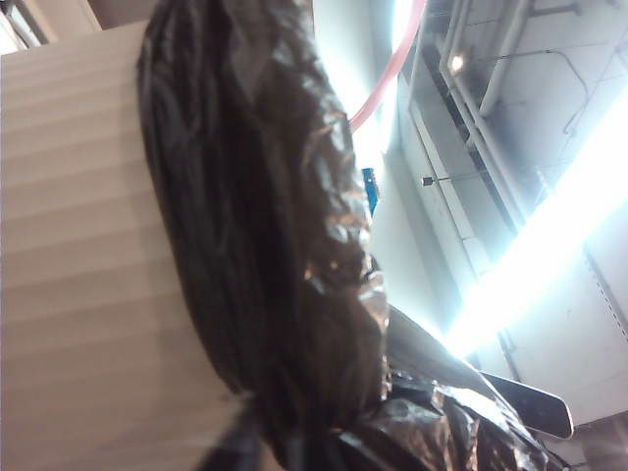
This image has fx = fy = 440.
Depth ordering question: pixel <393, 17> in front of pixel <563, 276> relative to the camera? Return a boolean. False
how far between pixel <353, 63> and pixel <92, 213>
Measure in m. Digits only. 6.2
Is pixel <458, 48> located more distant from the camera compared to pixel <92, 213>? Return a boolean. True
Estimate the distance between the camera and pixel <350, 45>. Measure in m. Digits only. 5.8
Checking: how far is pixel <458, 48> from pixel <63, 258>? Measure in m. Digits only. 5.7
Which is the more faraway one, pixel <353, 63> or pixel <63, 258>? pixel <353, 63>
